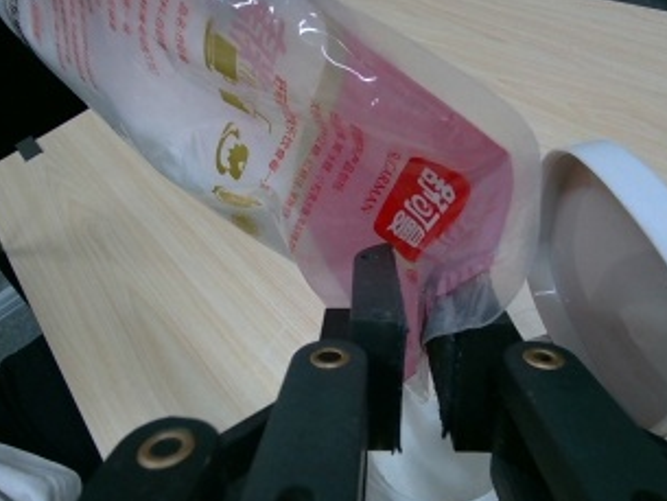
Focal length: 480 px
Need depth of the red label at pixel x=420, y=215 from the camera. Give it in centimeters.
9.7

Give me the depth of pixel x=270, y=320. Give it in centimeters.
33.0

What depth does the camera see pixel x=265, y=84 at? Give it in centimeters.
11.1

